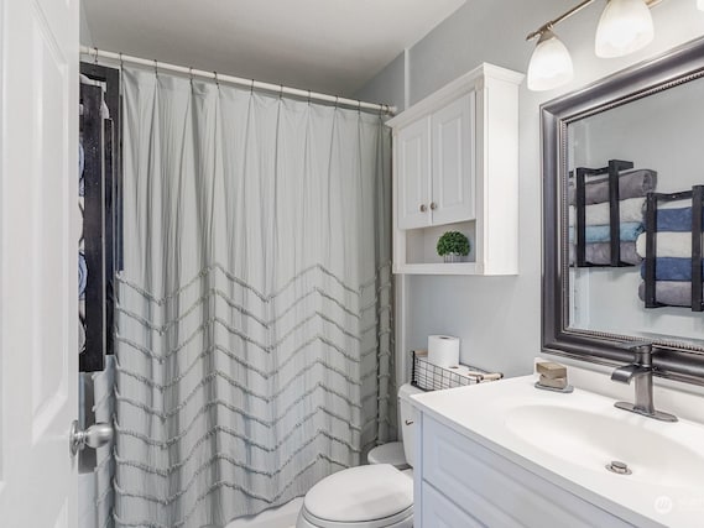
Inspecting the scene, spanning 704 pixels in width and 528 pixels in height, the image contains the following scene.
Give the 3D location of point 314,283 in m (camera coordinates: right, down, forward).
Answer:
(-0.19, 0.10, 2.11)

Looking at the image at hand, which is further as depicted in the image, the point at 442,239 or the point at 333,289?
the point at 333,289

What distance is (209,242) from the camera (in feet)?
6.29

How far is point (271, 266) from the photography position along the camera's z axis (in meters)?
2.02

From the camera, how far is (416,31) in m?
2.07

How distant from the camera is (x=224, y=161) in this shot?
6.38 feet

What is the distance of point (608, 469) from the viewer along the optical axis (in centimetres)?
102

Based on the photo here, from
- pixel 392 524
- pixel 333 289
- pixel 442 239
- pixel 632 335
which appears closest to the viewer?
pixel 632 335

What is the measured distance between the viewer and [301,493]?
2.06m

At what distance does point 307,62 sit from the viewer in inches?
96.0

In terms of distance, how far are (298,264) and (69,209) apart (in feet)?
4.32

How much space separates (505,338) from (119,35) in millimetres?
2377

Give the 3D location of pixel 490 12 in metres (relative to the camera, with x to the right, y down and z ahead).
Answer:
(0.56, -1.02, 1.69)

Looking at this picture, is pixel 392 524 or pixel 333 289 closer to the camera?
pixel 392 524

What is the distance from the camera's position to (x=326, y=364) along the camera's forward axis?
214 centimetres

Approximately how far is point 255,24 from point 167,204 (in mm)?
984

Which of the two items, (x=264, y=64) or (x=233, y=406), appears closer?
(x=233, y=406)

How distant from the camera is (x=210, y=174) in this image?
75.4 inches

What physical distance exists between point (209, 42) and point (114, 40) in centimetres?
50

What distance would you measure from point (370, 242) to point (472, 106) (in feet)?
3.04

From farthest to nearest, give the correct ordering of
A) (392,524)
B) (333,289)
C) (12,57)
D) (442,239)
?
(333,289), (442,239), (392,524), (12,57)

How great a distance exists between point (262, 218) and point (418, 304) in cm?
90

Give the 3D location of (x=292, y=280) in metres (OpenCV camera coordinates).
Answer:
(-0.29, 0.08, 2.06)
